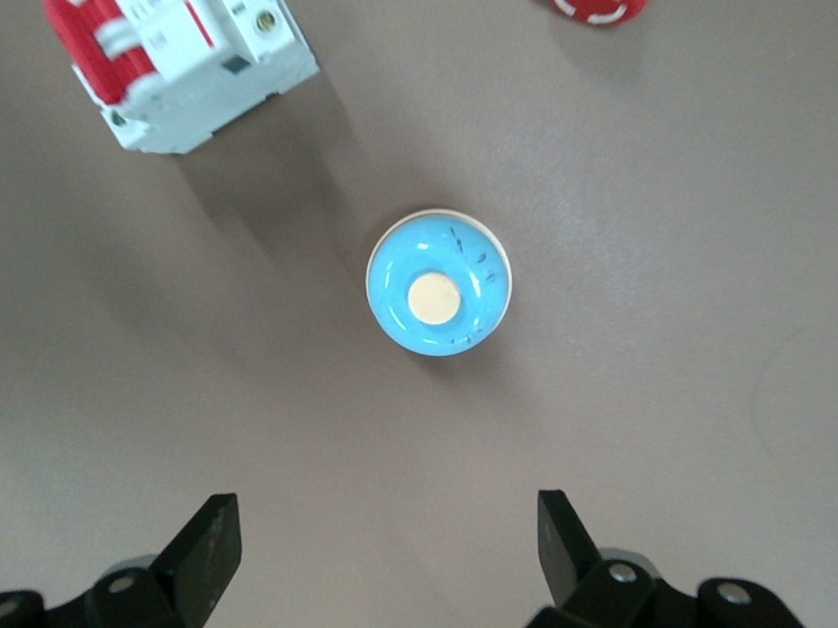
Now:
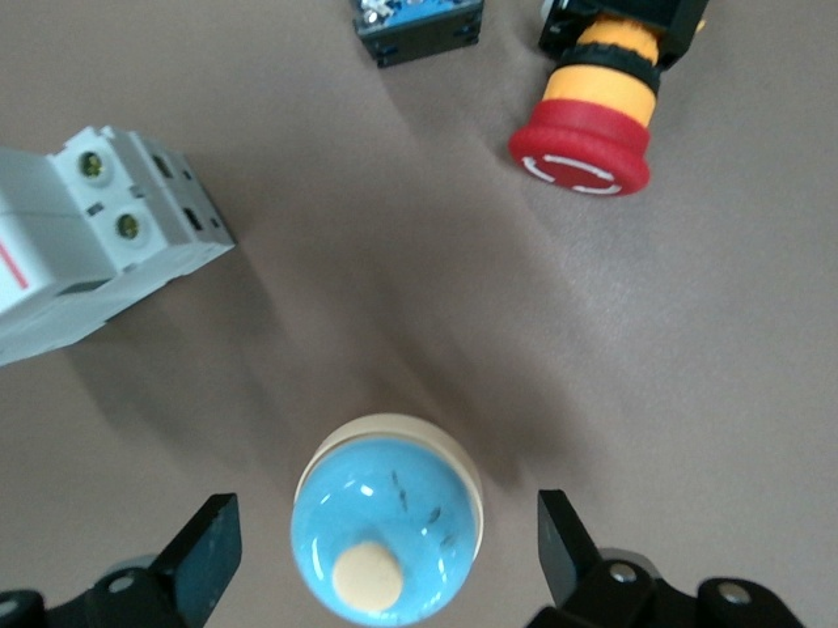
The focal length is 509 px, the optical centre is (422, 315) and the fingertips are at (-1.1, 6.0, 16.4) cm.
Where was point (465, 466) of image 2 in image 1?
[499, 243]
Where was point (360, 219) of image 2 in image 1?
[420, 49]
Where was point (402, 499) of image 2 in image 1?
[458, 244]
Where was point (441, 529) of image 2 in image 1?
[486, 268]
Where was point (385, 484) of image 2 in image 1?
[446, 234]
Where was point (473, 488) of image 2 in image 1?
[505, 257]
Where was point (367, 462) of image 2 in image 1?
[431, 224]
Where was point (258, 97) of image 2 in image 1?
out of view
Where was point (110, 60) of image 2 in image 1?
out of view
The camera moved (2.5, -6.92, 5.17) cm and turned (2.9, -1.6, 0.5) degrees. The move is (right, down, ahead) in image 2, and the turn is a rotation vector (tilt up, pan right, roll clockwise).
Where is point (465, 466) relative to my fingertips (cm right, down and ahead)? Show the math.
Match in image 1: (499, 243)
Lens distortion: small
With the camera's turn undone = (499, 243) rotated by (-2.9, 1.6, -0.5) degrees = (513, 268)
Parallax in y = 268 - 466 = -198 px
Pixels from centre = 268 - 315 = -47 px
Depth = (focal length × move down - pixels from centre × move ahead) / parallax = (509 × (-6.92) - (-47) × 5.17) / (-198) = (-3522.28 - (-242.99)) / (-198) = -3279.29 / (-198) = 16.6 cm
Right of the camera = (x - centre x) × depth / focal length = (465 - 422) × 16.6 / 509 = 1.4 cm
Down from the camera = (y - centre y) × depth / focal length = (466 - 315) × 16.6 / 509 = 4.9 cm
From the fingertips = (right, down, depth) - fingertips = (1.4, 4.9, 16.6) - (-1.1, 6.0, 16.4) = (2.5, -1.1, 0.2) cm
Would the fingertips close on that exact spot? maybe
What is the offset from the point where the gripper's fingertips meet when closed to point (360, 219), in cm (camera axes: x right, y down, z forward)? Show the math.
Match in image 1: (420, 49)
Lens distortion: small
With the camera's turn undone = (420, 49) rotated by (-2.9, 1.6, -0.5) degrees = (432, 81)
Parallax in y = 81 - 219 = -138 px
Pixels from centre = 81 - 315 = -234 px
Depth = (focal length × move down - pixels from centre × move ahead) / parallax = (509 × (-6.92) - (-234) × 5.17) / (-138) = (-3522.28 - (-1209.78)) / (-138) = -2312.5 / (-138) = 16.8 cm
Right of the camera = (x - centre x) × depth / focal length = (360 - 422) × 16.8 / 509 = -2.0 cm
Down from the camera = (y - centre y) × depth / focal length = (219 - 315) × 16.8 / 509 = -3.2 cm
From the fingertips = (right, down, depth) - fingertips = (-2.0, -3.2, 16.8) - (-1.1, 6.0, 16.4) = (-0.9, -9.2, 0.4) cm
Would the fingertips close on that exact spot? no
